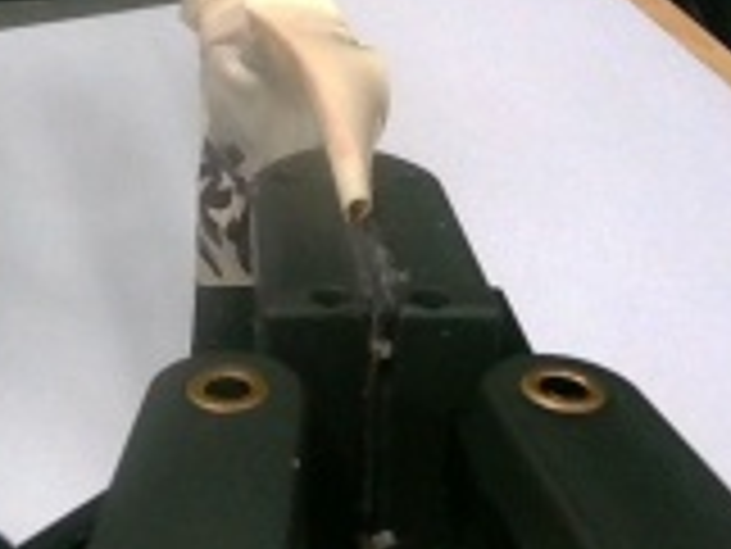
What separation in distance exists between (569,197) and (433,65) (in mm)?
125

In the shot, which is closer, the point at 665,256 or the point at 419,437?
the point at 419,437

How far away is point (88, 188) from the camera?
1.600 feet

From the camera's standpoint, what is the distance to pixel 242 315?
0.09 metres

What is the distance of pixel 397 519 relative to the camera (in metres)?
0.09

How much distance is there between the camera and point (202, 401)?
7.1 centimetres

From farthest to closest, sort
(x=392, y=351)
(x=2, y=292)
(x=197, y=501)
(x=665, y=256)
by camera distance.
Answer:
(x=665, y=256), (x=2, y=292), (x=392, y=351), (x=197, y=501)

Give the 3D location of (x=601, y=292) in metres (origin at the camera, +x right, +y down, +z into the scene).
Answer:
(0.108, 0.007, 0.482)

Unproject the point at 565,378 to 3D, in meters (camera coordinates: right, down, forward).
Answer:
(0.015, 0.008, 0.077)

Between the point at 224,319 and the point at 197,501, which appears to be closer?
the point at 197,501

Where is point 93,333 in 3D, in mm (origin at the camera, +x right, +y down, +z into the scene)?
(-121, 26, 428)

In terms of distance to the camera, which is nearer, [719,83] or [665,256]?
[665,256]

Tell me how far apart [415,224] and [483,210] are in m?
0.42

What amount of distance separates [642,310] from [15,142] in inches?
12.74

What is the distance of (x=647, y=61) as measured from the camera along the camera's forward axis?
618 mm

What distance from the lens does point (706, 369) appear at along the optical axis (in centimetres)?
45.7

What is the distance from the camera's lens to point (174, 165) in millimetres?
506

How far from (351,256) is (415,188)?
0.075ft

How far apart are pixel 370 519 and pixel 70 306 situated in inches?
14.73

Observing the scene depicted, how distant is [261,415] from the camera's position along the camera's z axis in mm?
69

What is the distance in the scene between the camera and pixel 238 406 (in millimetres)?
71

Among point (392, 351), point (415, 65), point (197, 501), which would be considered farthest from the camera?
point (415, 65)

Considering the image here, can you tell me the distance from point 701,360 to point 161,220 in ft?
0.84
